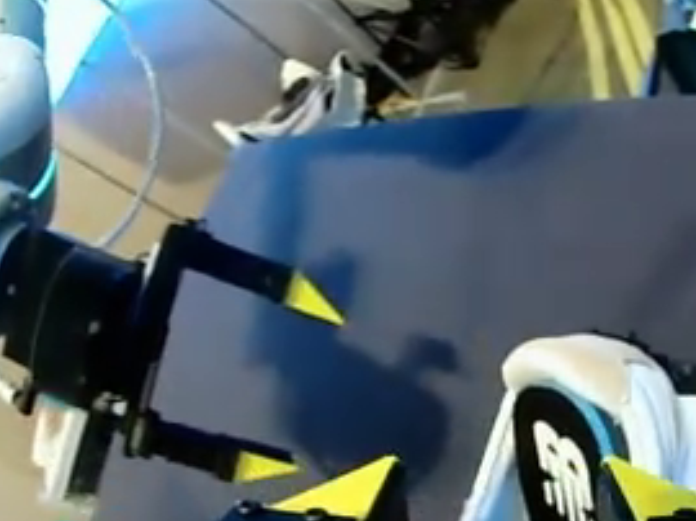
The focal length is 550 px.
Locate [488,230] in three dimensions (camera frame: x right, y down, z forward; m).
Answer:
(0.112, -0.024, 0.426)

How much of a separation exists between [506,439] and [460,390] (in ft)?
0.473

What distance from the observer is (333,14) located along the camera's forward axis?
2007 millimetres

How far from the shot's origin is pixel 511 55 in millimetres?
1841

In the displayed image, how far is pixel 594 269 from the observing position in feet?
1.092

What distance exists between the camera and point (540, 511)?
221 millimetres

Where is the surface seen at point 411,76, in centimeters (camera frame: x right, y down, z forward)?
(24.3, -78.1, 222.2)

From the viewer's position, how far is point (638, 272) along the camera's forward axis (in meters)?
0.306

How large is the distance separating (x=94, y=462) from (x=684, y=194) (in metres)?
1.893

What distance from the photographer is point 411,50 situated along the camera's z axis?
2.191 metres

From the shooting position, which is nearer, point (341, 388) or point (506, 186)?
point (506, 186)

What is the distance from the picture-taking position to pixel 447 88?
6.708 feet

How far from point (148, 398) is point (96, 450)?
1.643 meters

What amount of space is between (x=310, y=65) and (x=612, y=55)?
1.169 meters

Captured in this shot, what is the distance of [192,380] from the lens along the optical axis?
746 mm

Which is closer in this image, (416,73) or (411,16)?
(411,16)

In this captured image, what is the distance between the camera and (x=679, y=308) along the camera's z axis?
274mm

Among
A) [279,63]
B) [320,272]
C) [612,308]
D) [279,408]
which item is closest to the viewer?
[612,308]

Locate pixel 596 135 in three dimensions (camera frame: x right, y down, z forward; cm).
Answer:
(18.8, -9.8, 38.0)

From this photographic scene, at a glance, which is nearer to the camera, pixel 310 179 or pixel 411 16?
pixel 310 179

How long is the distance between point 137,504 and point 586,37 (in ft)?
5.804

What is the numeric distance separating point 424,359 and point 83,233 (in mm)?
2085

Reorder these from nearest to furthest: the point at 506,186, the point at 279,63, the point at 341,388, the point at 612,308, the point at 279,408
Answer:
1. the point at 612,308
2. the point at 506,186
3. the point at 341,388
4. the point at 279,408
5. the point at 279,63
